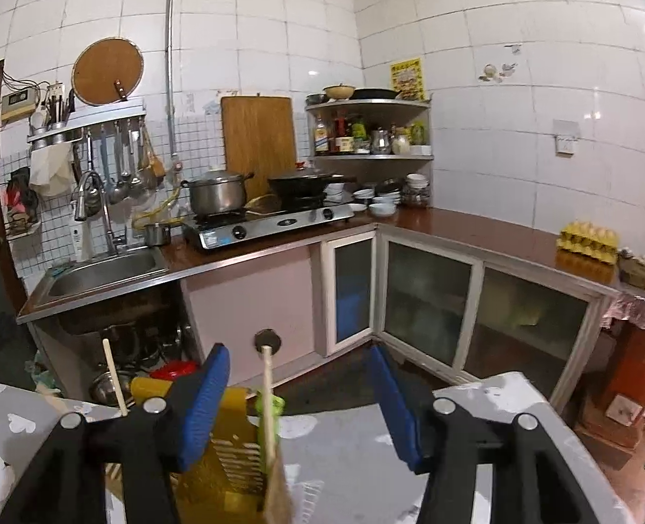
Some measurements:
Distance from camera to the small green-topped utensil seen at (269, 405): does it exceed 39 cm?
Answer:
no
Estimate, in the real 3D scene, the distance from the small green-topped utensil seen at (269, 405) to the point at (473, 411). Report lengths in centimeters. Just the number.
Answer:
31.5
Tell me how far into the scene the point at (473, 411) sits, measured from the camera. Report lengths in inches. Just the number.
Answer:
13.6
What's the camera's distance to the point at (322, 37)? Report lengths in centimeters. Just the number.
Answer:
161.3
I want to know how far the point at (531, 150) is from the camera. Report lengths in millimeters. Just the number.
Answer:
1179
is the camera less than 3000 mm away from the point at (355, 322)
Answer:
yes
